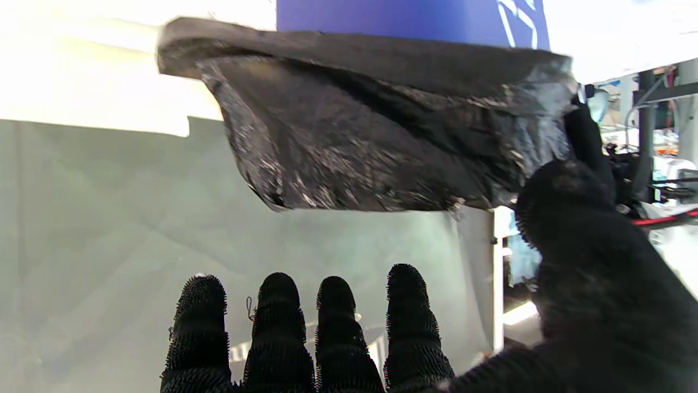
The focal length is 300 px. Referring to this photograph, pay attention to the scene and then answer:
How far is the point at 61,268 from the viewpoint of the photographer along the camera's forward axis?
1.466 feet

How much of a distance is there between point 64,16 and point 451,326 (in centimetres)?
132.3

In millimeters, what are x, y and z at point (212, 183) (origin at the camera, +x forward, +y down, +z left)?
(601, -35, 260)

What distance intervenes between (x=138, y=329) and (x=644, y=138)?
1.335 m

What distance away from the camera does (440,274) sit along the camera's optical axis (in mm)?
1097

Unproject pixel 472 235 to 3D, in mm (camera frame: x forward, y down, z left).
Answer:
(1278, 151, -559)

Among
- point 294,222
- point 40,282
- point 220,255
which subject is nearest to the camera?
point 40,282

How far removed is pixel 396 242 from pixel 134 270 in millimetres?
682

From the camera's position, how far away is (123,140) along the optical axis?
50.2 centimetres

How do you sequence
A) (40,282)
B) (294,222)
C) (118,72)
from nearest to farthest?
(40,282)
(118,72)
(294,222)

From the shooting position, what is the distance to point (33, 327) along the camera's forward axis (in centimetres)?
42.5

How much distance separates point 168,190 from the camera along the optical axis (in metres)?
0.545

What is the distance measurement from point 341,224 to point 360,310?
241 mm

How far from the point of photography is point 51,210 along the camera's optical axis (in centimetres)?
44.2

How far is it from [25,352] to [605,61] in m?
1.173

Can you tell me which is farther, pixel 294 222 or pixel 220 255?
pixel 294 222

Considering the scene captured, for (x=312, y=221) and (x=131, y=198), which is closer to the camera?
(x=131, y=198)

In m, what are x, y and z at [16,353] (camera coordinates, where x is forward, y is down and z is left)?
(0.413, 0.219, 0.464)

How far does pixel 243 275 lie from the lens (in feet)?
2.114

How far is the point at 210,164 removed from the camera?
597 mm

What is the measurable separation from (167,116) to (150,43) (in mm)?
123

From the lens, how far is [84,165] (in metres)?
0.469

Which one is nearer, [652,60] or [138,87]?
[138,87]
